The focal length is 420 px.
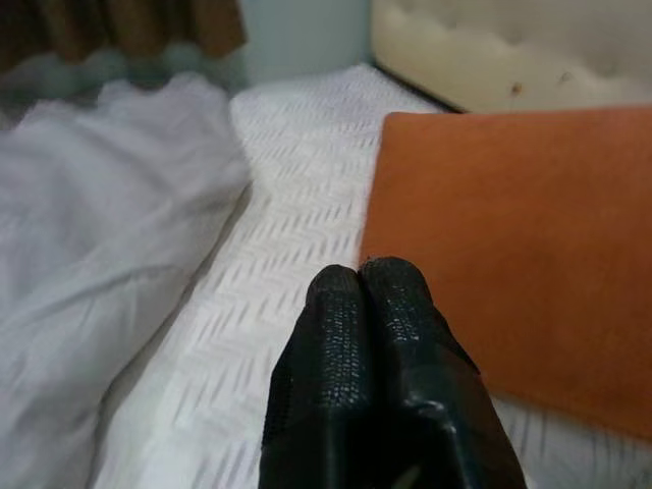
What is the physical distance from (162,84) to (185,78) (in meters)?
0.054

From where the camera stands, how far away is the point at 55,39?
771 millimetres

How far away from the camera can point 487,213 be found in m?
0.306

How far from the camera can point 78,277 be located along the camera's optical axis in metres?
0.462

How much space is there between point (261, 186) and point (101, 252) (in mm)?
258

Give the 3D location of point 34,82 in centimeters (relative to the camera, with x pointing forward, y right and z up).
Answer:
(85.4, -61.5, 33.9)

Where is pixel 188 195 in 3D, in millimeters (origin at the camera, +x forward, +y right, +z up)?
(605, -206, 72)

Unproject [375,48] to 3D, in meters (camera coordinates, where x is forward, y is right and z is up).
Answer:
(0.999, 0.113, 0.477)

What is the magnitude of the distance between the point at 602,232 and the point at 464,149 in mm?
121

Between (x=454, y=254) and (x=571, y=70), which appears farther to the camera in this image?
(x=571, y=70)

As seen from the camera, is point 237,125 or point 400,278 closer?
point 400,278

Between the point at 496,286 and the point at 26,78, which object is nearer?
the point at 496,286

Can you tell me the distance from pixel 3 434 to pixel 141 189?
1.268 ft

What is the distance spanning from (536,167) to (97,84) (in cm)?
93.0

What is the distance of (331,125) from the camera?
2.702 feet

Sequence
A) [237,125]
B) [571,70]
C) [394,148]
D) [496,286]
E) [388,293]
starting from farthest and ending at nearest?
1. [237,125]
2. [571,70]
3. [394,148]
4. [496,286]
5. [388,293]

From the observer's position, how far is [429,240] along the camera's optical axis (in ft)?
1.072

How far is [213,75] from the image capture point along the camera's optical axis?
93.9cm

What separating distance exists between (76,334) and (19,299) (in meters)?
0.124

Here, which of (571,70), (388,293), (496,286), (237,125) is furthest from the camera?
(237,125)

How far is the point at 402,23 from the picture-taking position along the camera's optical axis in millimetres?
867

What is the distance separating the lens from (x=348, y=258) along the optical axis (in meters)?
0.531

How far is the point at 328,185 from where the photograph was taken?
66.4 centimetres
